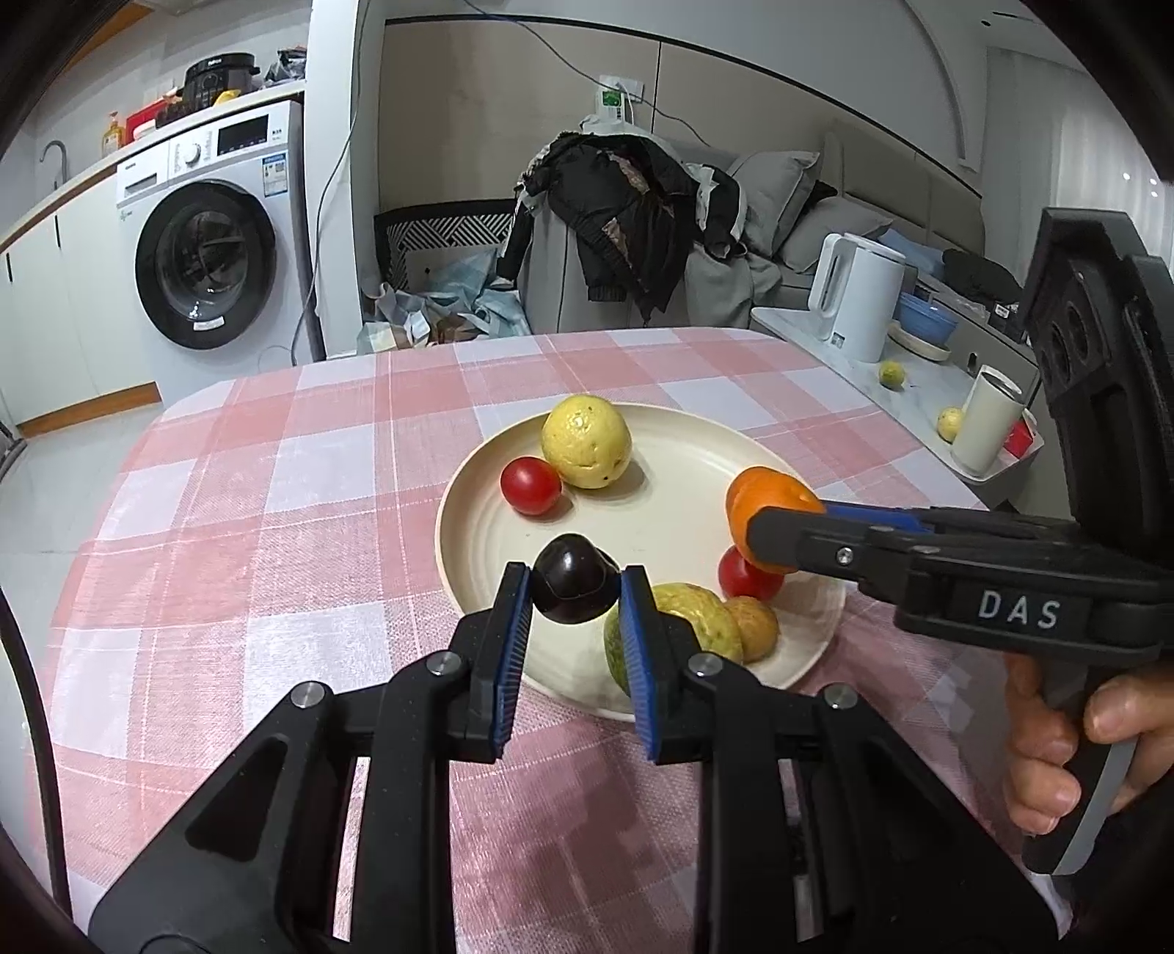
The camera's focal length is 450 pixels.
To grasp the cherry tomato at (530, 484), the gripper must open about 3 centimeters.
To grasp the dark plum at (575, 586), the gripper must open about 2 centimeters.
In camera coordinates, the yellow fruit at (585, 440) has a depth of 22 centimeters.
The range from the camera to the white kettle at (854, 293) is 66 centimeters.
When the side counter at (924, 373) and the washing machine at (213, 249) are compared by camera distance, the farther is the washing machine.
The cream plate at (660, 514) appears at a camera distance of 24 centimeters.
